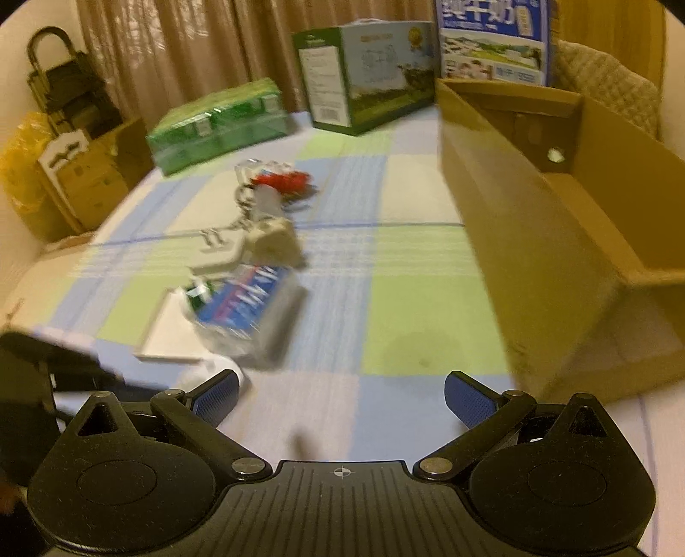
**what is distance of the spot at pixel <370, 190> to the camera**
Roughly 380 mm.

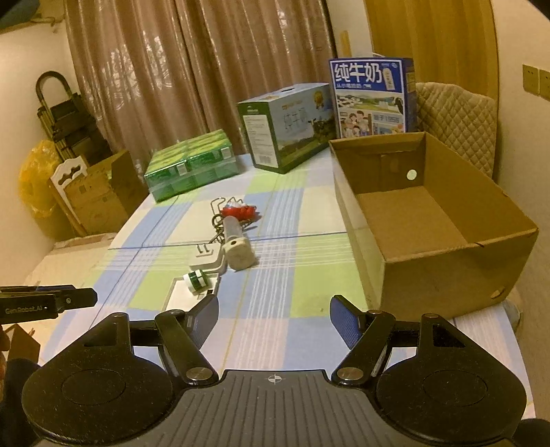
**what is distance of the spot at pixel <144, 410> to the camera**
Roughly 40 mm.

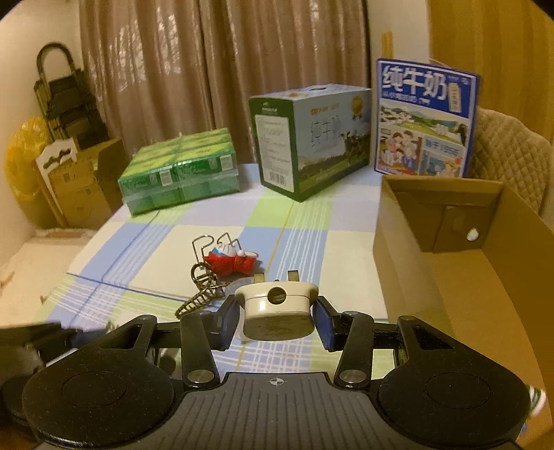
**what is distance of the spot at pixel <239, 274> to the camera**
Roughly 369 mm.

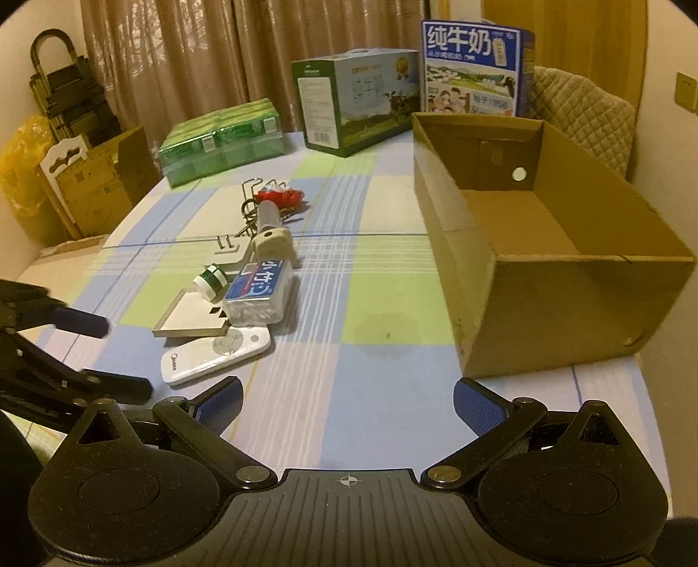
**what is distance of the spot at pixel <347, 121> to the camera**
Roughly 554 mm.

